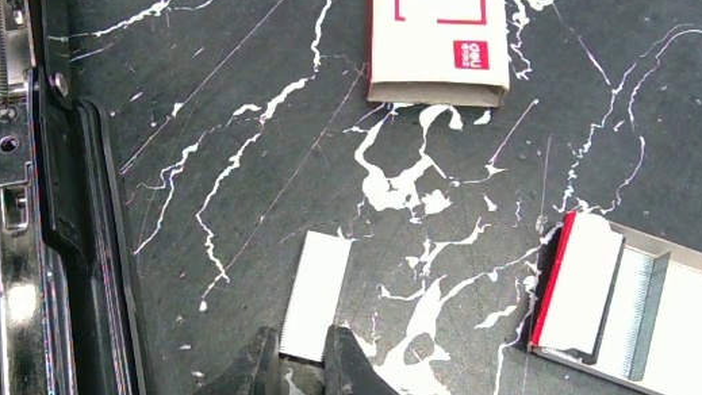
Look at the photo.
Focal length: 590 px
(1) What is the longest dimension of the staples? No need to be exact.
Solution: 3 cm
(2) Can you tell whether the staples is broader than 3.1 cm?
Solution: no
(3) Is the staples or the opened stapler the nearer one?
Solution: the opened stapler
